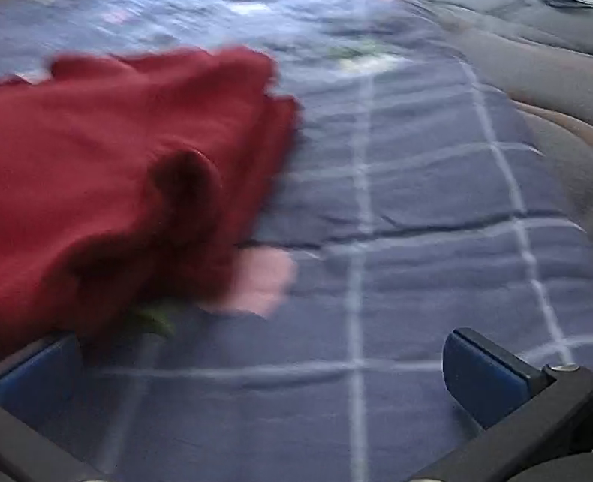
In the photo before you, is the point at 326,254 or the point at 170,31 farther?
the point at 170,31

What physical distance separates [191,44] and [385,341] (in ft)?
1.326

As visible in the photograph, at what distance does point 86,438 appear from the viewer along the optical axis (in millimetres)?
149

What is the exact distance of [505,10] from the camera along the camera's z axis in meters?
0.627

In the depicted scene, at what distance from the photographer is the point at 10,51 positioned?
0.659 metres

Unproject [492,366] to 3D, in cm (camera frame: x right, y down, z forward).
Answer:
(4.1, 2.7, 11.2)

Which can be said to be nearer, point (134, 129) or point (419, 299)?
point (419, 299)

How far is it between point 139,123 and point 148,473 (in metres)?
0.174

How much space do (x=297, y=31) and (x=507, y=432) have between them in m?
0.458

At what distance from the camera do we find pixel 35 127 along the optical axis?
23.6cm

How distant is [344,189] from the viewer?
0.258 m

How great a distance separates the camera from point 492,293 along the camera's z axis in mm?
189

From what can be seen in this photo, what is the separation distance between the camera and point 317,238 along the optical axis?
0.760ft

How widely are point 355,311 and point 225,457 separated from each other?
7.2cm

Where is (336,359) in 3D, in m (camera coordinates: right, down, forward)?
(0.013, 0.037, 0.171)

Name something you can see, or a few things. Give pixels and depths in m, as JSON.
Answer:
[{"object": "red garment", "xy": [29, 199], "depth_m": 0.200}]

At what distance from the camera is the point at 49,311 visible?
0.139 m

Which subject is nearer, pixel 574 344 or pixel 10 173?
pixel 574 344
